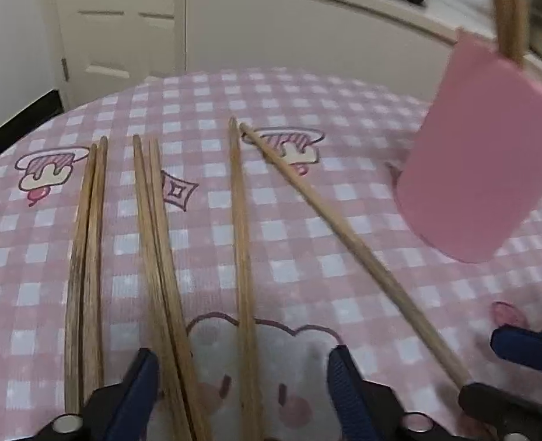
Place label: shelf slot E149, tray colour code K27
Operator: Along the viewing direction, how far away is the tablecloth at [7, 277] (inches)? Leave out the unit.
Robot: 5.5
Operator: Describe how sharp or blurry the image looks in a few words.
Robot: Somewhat soft and slightly blurry
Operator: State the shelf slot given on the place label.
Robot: E149
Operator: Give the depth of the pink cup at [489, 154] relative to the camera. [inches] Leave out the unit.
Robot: 5.6
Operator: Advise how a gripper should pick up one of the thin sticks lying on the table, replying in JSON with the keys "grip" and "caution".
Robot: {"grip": "close the fingers gently across the stick near its middle", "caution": "avoid squeezing hard or bending it, as it is thin and could snap"}
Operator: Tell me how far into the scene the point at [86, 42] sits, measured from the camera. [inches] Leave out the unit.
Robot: 46.1
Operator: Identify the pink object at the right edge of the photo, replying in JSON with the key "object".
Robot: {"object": "a cup-like container"}
